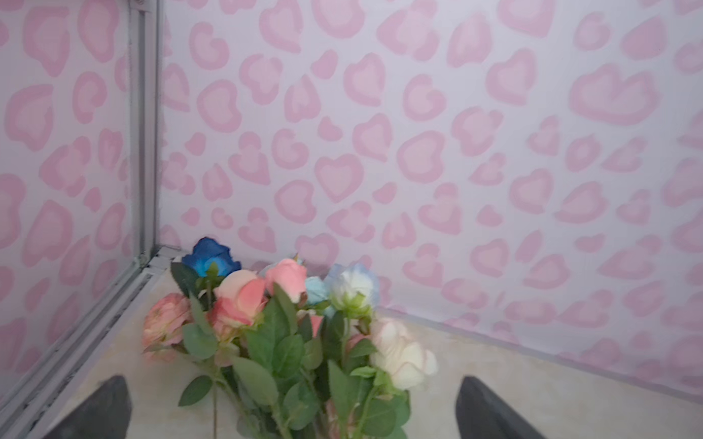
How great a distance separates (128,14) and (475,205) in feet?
1.763

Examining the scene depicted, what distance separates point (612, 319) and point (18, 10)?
85.2 centimetres

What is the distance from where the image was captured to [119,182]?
0.456 metres

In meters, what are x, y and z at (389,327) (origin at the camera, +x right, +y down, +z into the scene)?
(0.039, 0.114, 0.410)

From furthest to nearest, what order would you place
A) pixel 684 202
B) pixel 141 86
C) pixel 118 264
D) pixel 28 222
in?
pixel 684 202 > pixel 118 264 > pixel 141 86 > pixel 28 222

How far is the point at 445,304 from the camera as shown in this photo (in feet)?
2.040

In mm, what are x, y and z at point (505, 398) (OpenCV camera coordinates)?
(202, 227, 523)

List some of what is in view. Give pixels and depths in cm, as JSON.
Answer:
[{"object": "roses", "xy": [279, 350], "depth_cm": 38.2}]

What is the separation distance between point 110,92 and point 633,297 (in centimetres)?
80.5

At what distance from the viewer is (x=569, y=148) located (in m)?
0.510

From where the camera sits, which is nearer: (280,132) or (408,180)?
(280,132)

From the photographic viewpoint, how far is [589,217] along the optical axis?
1.814 ft

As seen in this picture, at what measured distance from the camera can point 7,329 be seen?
31.4 centimetres

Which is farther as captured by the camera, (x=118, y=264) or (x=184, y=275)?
(x=118, y=264)

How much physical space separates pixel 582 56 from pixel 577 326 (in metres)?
0.395

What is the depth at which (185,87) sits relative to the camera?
454 millimetres

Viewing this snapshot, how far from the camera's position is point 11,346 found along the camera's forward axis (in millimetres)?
326

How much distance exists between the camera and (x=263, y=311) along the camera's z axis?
1.296 feet
